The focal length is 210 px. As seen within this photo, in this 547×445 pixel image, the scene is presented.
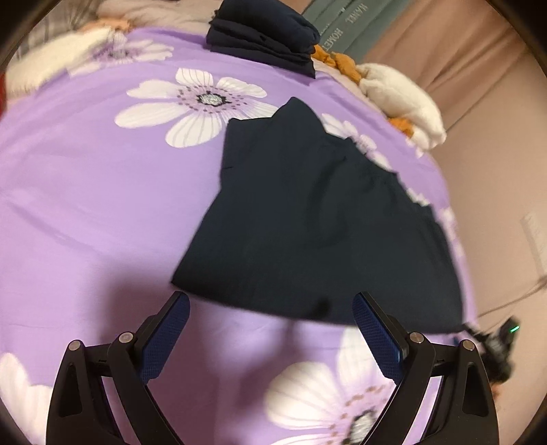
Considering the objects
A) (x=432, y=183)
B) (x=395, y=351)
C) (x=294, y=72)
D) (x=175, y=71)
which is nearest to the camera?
(x=395, y=351)

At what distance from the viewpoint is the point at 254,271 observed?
6.10 inches

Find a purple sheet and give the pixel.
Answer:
(84, 206)

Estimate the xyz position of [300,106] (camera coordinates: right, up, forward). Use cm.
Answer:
(4.6, 21.4, 30.4)

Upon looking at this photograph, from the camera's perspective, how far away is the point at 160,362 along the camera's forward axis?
6.8 cm

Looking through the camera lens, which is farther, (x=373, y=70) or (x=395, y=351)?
(x=373, y=70)

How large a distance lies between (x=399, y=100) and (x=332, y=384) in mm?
885

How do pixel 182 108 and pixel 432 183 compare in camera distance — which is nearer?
pixel 182 108

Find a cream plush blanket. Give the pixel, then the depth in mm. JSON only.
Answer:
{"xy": [406, 98], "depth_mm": 559}

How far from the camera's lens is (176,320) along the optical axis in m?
0.091

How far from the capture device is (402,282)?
0.749 feet

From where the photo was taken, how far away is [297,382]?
0.439 feet

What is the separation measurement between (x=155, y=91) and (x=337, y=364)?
0.396 meters

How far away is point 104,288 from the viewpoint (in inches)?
4.11

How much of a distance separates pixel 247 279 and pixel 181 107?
235 mm

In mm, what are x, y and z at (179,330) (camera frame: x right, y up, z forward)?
(-48, -49, 92)

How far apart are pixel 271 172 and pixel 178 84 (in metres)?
0.226

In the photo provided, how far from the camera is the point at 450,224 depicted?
61.8 cm

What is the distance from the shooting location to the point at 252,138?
228 mm
